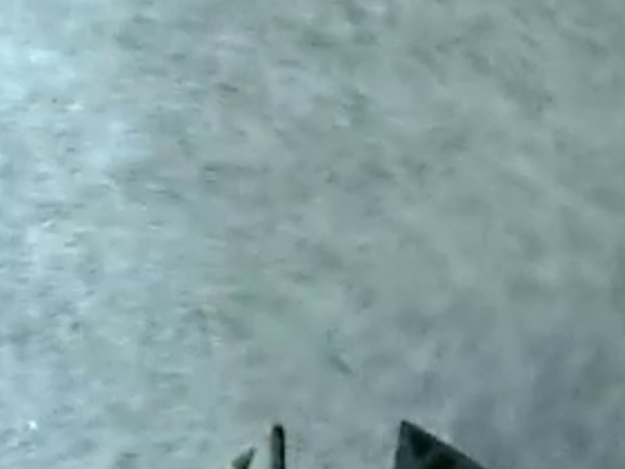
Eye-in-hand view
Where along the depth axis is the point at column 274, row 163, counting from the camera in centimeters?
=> 24.4 centimeters.
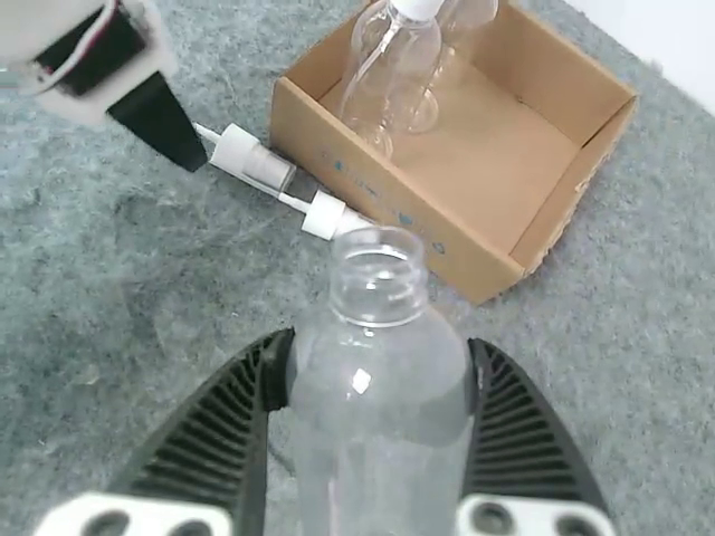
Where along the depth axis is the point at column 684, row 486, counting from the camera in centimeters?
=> 27.0 centimeters.
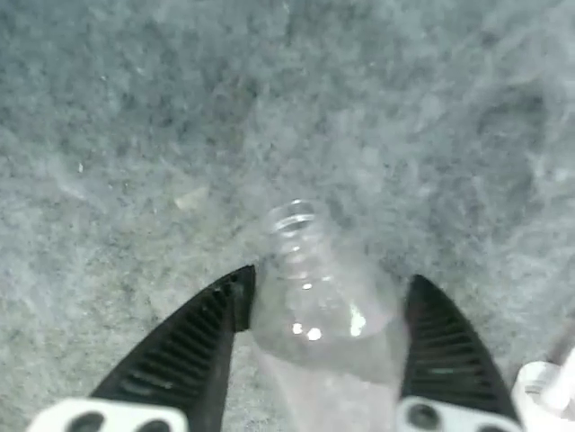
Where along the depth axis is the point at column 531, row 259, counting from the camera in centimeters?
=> 12.7 centimeters.
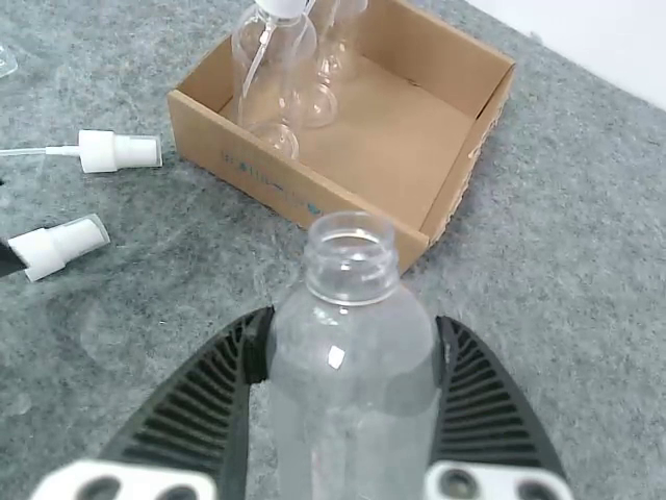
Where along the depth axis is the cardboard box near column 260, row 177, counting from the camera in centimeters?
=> 26.3 centimeters.
